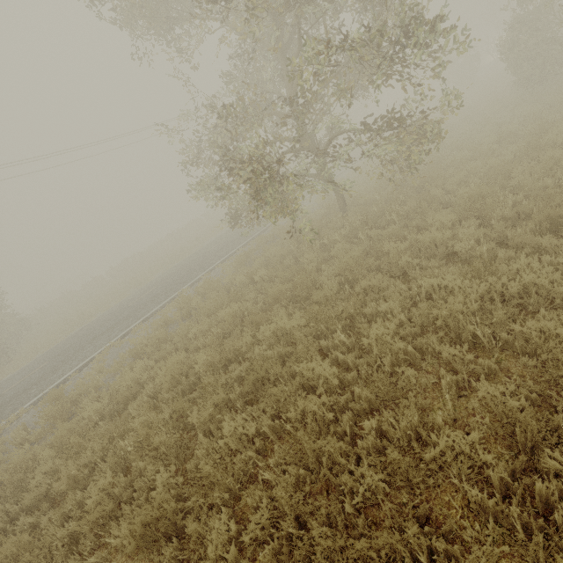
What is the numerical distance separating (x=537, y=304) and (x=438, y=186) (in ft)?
20.9

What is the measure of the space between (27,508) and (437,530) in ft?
23.5

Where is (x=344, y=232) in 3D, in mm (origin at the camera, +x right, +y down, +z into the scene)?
(2027, -1573, 9070)

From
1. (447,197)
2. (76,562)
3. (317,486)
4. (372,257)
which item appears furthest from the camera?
(447,197)

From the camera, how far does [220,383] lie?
218 inches

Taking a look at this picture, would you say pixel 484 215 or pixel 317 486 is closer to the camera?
pixel 317 486

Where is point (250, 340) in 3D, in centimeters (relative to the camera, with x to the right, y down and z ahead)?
(-69, 131, 623)

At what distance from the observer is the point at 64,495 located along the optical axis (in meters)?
5.38

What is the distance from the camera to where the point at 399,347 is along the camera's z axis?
164 inches

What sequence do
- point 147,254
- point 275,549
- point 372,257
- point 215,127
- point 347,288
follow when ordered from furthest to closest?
1. point 147,254
2. point 215,127
3. point 372,257
4. point 347,288
5. point 275,549

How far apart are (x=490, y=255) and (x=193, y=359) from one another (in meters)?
6.84

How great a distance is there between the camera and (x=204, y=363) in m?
6.35

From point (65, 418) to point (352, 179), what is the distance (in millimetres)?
16430

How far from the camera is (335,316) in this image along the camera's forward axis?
610 cm

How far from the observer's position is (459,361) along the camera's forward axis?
371cm

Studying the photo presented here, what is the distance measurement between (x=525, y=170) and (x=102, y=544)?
11486 millimetres

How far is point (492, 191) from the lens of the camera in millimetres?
6984

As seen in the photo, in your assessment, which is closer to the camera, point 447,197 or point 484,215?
point 484,215

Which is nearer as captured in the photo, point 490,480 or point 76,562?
point 490,480

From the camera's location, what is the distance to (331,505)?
295cm

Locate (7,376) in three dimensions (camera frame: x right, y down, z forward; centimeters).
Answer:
(-1481, 516, 1522)

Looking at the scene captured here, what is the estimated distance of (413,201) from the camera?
876 cm

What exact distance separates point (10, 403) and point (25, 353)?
8.84 meters
